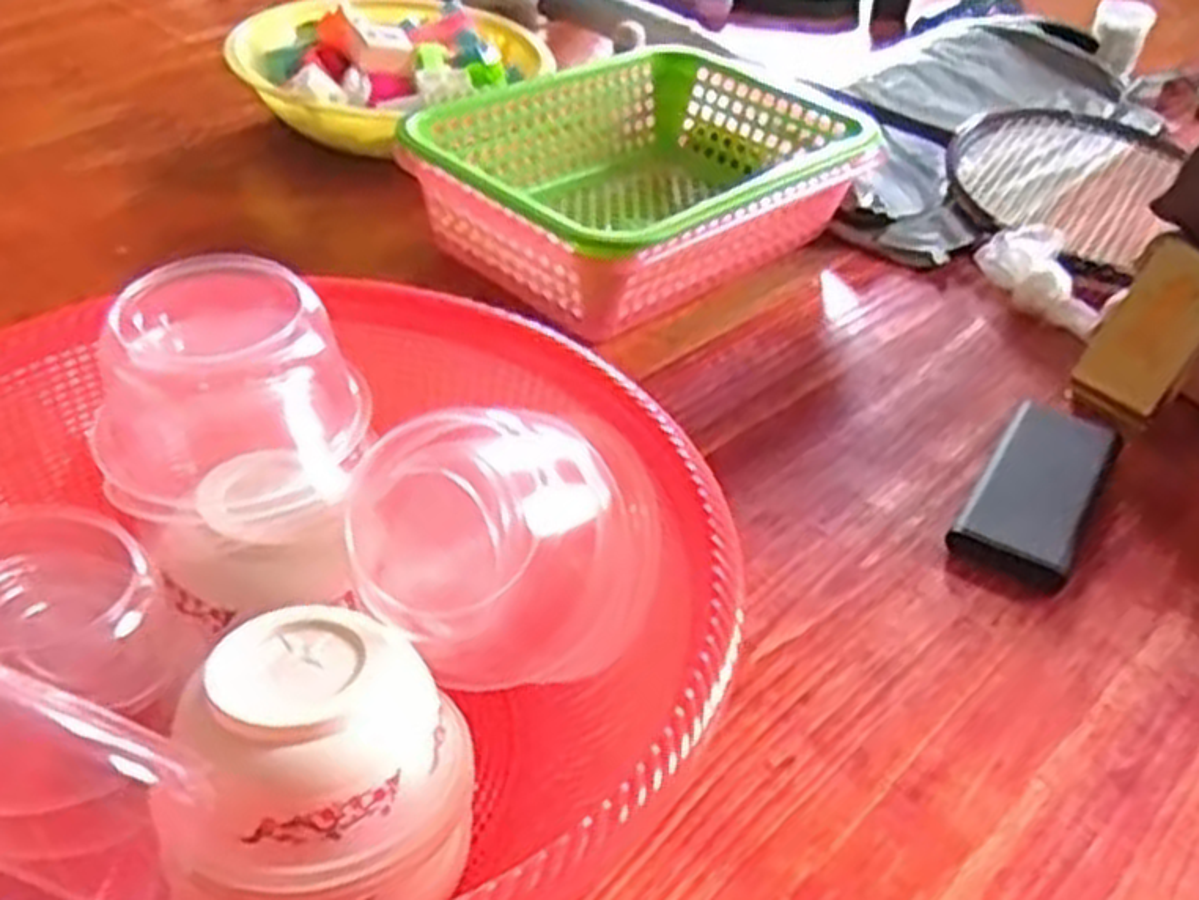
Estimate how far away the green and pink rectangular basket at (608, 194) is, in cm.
85.7
